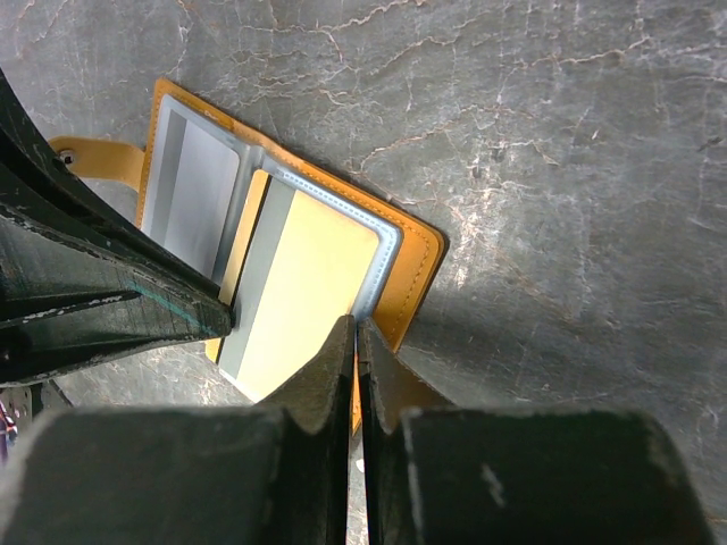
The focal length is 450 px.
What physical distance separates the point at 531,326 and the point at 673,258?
0.037 meters

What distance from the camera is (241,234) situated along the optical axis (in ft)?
0.568

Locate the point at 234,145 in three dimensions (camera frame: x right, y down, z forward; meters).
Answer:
(-0.049, -0.049, 0.171)

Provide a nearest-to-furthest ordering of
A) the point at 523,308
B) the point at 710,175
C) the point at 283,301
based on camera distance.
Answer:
the point at 710,175, the point at 523,308, the point at 283,301

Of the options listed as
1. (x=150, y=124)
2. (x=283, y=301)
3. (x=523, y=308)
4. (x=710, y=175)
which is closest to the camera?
(x=710, y=175)

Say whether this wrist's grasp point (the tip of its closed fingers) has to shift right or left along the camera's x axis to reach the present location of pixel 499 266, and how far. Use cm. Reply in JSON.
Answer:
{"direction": "right", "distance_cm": 4.1}

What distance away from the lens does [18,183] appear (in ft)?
0.448

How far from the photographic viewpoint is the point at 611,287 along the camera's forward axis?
109 mm

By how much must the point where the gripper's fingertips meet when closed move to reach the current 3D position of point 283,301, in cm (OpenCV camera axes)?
(-2.7, -0.7, 1.7)

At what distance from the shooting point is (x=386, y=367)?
0.099m

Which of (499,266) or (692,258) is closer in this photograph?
(692,258)

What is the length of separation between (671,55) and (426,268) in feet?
0.253

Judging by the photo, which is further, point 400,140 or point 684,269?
point 400,140

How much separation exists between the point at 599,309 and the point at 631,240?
19 millimetres

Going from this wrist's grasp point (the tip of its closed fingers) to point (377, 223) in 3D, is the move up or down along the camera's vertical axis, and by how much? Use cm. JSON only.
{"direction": "up", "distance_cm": 3.4}

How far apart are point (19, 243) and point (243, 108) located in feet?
0.298

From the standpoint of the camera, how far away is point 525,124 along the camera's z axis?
0.115 m

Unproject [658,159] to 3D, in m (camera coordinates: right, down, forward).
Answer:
(0.067, -0.026, 0.099)

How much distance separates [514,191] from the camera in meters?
0.119

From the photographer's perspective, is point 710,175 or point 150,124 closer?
point 710,175

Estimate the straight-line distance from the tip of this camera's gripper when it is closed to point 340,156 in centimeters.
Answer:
5.8

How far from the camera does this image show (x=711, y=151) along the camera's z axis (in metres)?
0.094

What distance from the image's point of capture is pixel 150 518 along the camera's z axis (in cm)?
2.9

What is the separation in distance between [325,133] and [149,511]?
140 millimetres

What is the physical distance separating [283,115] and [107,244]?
77mm

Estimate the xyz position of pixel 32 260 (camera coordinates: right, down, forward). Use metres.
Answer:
(-0.107, -0.004, 0.144)

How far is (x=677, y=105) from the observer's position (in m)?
0.096
